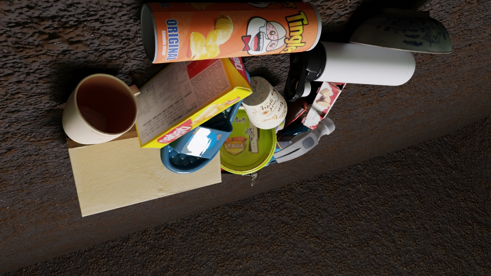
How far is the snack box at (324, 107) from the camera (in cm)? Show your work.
Edge pixels: (335, 82), (307, 127)
Real span: about 11.6 cm
Apparent span = sqrt((335 - 307)^2 + (127 - 82)^2) = 53 px
Focal length: about 350 px
Depth = focal length * real span / apparent span = 350 * 11.6 / 53 = 76.6 cm
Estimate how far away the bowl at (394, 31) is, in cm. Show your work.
Edge pixels: (349, 38), (452, 49)
Real span: about 15.9 cm
Apparent span = sqrt((452 - 349)^2 + (49 - 38)^2) = 104 px
Depth = focal length * real span / apparent span = 350 * 15.9 / 104 = 53.5 cm
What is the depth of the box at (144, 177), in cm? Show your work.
Edge pixels: (74, 183), (218, 154)
Real span: about 26.3 cm
Apparent span = sqrt((218 - 74)^2 + (183 - 154)^2) = 147 px
Depth = focal length * real span / apparent span = 350 * 26.3 / 147 = 62.6 cm
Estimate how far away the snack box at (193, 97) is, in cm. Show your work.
Edge pixels: (135, 124), (241, 60)
Real span: about 18.0 cm
Apparent span = sqrt((241 - 135)^2 + (124 - 60)^2) = 124 px
Depth = focal length * real span / apparent span = 350 * 18.0 / 124 = 50.8 cm
